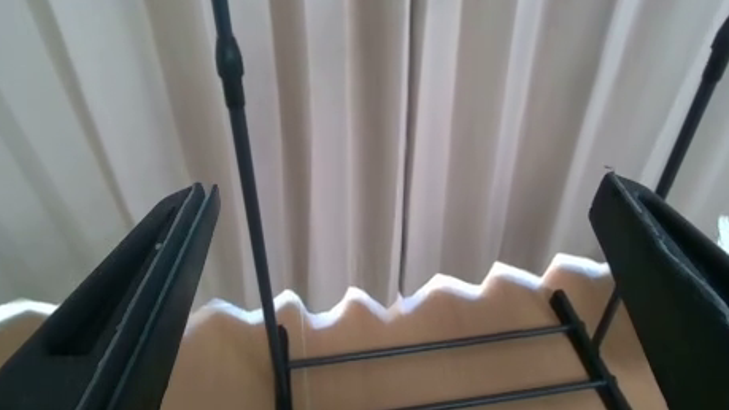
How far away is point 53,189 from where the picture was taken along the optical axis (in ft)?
3.667

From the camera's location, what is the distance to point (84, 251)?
1.255m

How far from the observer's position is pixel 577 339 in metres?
1.328

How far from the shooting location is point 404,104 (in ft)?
3.459

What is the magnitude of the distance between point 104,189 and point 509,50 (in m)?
0.901

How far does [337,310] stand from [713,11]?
1.116 m

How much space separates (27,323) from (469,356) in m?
1.180

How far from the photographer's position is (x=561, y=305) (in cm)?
140.7

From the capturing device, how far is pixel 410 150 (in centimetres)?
112.3

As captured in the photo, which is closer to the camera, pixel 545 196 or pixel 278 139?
pixel 278 139

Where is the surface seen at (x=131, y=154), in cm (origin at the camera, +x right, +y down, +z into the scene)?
(-48.0, -10.3, 106.4)

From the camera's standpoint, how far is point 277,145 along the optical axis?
43.89 inches

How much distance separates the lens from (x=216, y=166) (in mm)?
1104

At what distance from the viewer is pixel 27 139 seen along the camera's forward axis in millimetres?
1029

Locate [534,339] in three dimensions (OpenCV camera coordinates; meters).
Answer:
(0.443, 0.351, 1.353)

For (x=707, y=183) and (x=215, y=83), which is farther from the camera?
(x=707, y=183)

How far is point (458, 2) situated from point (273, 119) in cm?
42.4

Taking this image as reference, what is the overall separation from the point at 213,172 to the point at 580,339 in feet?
3.245

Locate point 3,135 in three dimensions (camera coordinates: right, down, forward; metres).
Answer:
(-0.712, -0.136, 1.021)

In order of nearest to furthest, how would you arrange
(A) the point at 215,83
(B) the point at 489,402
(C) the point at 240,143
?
(C) the point at 240,143
(A) the point at 215,83
(B) the point at 489,402

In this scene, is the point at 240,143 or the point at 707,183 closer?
the point at 240,143

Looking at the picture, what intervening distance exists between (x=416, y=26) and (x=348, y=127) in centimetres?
25.8

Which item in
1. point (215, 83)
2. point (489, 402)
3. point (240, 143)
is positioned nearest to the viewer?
point (240, 143)
